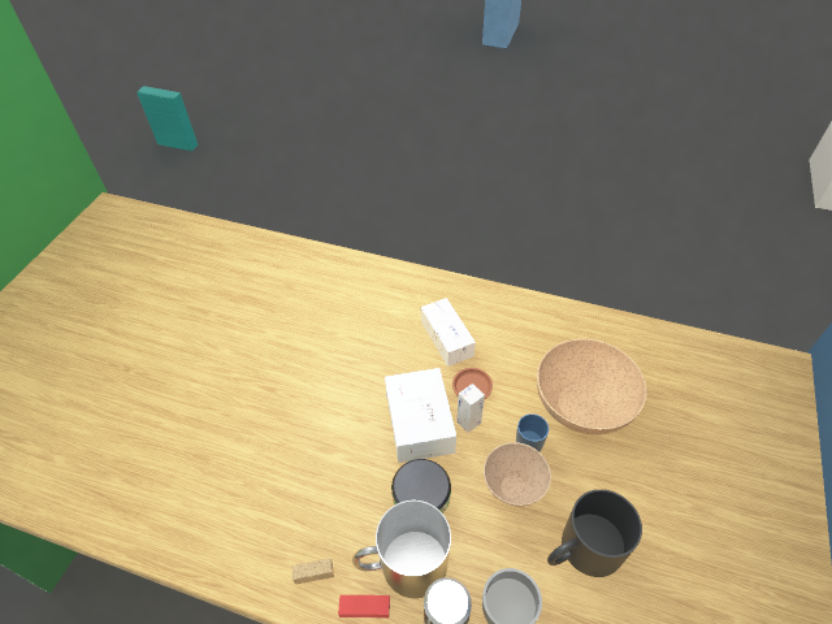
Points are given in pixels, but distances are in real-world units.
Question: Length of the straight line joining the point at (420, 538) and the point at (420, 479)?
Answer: approximately 3 inches

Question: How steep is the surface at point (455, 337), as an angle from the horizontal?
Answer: approximately 0°

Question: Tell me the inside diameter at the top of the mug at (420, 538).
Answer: approximately 4 inches

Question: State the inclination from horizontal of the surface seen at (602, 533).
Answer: approximately 0°

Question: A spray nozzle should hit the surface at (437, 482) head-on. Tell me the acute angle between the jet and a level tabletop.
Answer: approximately 90°

